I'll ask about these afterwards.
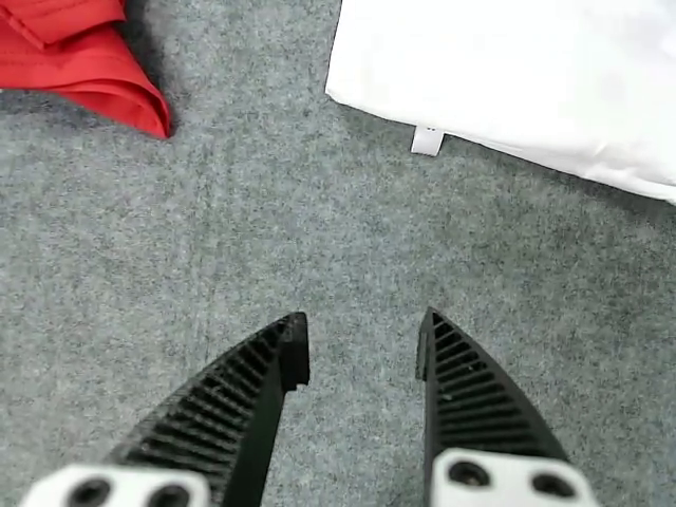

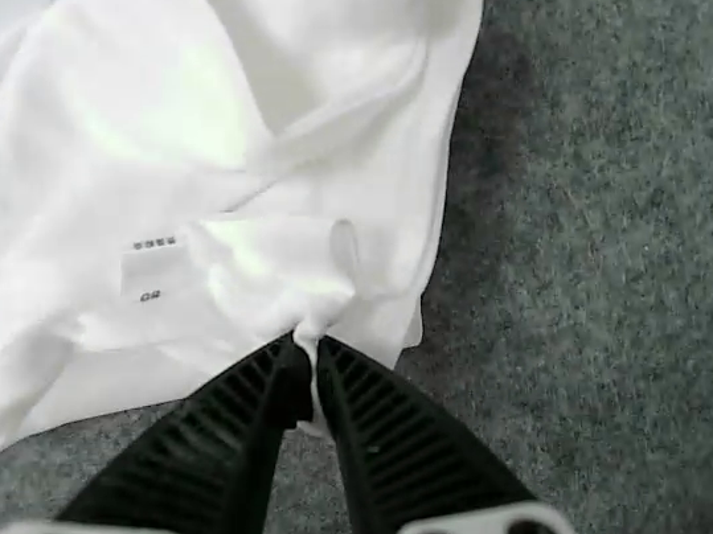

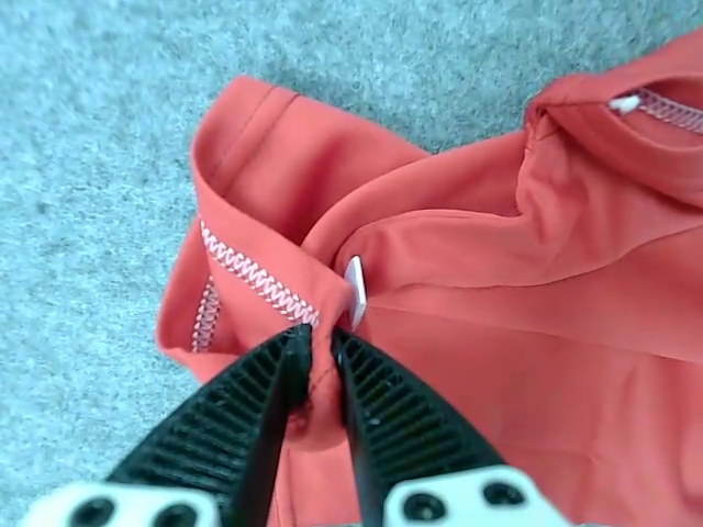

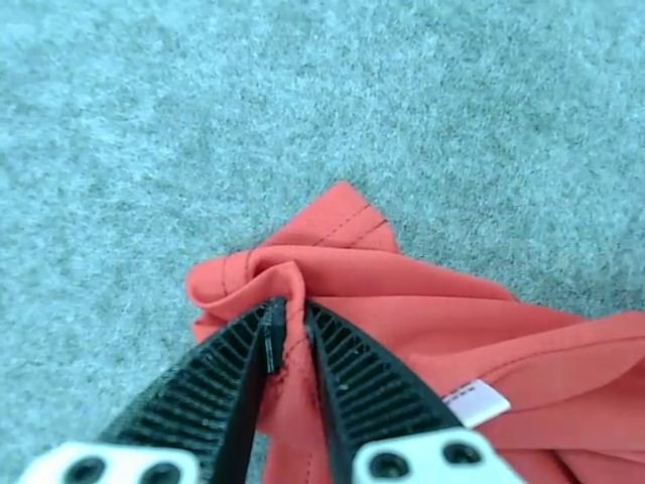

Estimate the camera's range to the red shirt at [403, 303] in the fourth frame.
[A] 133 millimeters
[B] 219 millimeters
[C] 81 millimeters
A
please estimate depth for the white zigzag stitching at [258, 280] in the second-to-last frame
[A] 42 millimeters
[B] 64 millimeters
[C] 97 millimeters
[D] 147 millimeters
D
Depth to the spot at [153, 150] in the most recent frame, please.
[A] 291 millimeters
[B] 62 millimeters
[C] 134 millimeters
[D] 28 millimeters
C
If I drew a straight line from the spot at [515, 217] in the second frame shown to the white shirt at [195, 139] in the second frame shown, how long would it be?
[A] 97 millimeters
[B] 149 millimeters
A
